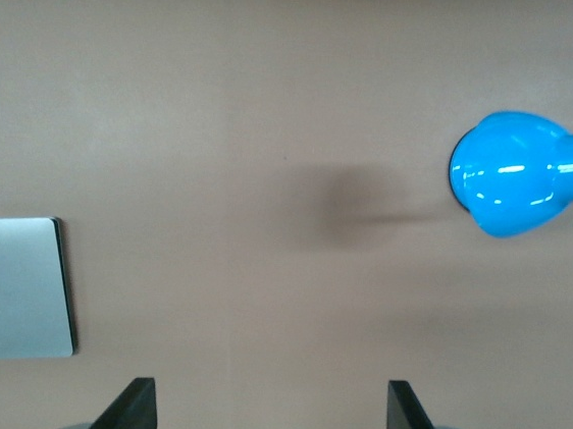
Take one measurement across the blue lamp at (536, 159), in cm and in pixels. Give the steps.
Actual size: about 9.5 cm
Edge pixels: (536, 115), (536, 226)
Size in the image = 226 - 115 = 111 px
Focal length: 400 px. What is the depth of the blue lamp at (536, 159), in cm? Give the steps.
Depth = focal length * actual size / size in the image = 400 * 9.5 / 111 = 34.2 cm
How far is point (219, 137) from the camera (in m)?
0.560
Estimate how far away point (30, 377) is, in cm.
60.7
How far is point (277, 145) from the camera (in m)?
0.566
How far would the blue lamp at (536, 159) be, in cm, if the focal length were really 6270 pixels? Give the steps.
Depth = focal length * actual size / size in the image = 6270 * 9.5 / 111 = 536.6 cm
